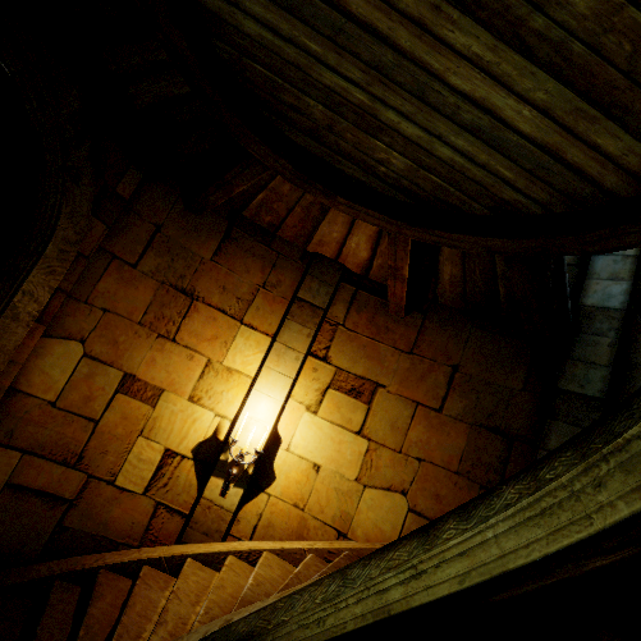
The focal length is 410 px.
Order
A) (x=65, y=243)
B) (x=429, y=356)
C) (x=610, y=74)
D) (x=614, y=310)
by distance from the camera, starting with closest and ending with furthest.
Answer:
(x=610, y=74) < (x=65, y=243) < (x=614, y=310) < (x=429, y=356)

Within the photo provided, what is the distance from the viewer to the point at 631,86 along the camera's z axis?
1.96 meters

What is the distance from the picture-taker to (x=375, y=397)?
19.2 feet

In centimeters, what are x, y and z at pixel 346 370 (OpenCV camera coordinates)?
(35, 70, 600)

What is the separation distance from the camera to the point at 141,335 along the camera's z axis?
17.6 feet

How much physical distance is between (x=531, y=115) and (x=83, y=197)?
4.50 meters

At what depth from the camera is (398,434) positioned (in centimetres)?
566

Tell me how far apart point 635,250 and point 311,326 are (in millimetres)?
4143

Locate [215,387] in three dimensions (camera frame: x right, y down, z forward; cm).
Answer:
(-148, 91, 573)

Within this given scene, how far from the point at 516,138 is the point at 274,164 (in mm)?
1877

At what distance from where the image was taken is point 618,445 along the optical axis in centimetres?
223

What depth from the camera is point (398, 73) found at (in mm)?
2365

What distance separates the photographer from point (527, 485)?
2.48 m

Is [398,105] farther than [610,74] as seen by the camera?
Yes

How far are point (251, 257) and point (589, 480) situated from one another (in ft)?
15.8

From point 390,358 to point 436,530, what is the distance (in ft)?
11.1

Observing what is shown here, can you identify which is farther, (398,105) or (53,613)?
(53,613)

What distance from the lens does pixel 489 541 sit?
261cm

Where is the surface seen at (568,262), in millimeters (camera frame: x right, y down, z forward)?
(3316, -794, 5663)

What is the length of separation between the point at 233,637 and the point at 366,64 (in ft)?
12.5

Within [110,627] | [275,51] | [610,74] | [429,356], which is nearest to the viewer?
[610,74]

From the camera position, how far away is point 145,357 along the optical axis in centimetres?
538
